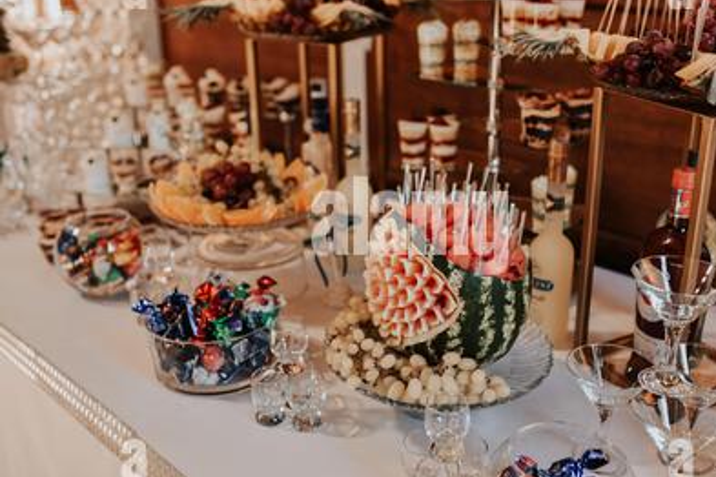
I'd like to know the width of the fruit platter at pixel column 441, row 306. I need it in feet. Just the number.
1.1

Compute the depth of the fruit platter at pixel column 441, row 306 in camera coordinates. I need it in feet. Just the number.
5.7

Guess the length of the carved watermelon. I need it in feet. Just the number.
0.8

